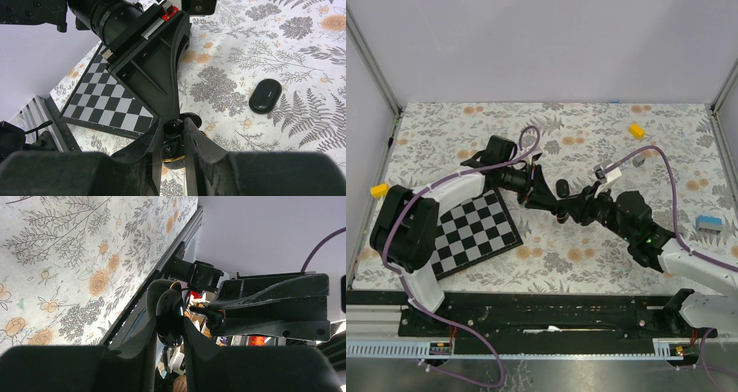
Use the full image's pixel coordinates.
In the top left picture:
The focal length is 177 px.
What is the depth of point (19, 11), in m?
0.18
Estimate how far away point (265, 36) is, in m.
0.37
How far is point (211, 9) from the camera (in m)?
0.22
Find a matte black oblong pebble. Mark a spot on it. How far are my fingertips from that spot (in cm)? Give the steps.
Where the fingertips would meet: pixel (173, 121), depth ≈ 14.9 cm
Matte black oblong pebble: pixel (265, 96), depth ≈ 28.8 cm
Ahead = object depth − fingertip depth = 28.8 − 14.9 = 13.9 cm
Right of the fingertips ≈ 14.9 cm
Down from the fingertips ≈ -2.5 cm
Distance = √(ahead² + right² + down²) = √(13.9² + 14.9² + (-2.5)²) = 20.5 cm
